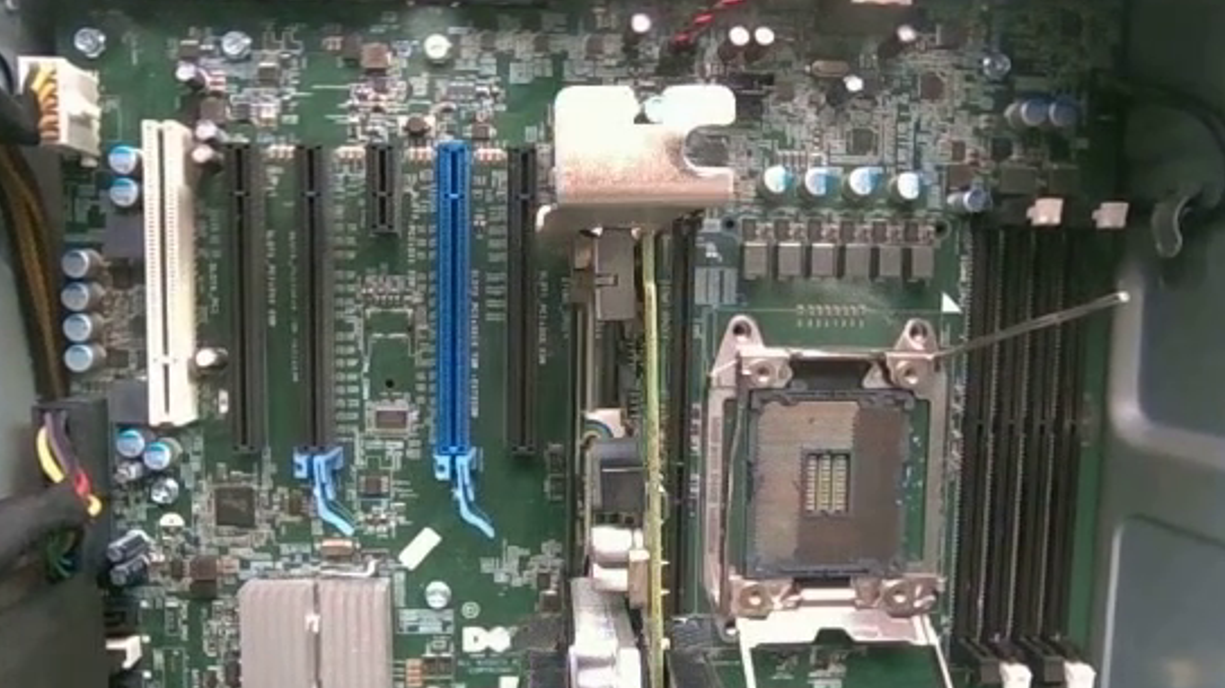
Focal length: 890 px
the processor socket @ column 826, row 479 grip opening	0.08 meters
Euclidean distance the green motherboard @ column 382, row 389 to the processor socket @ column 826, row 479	0.14 meters
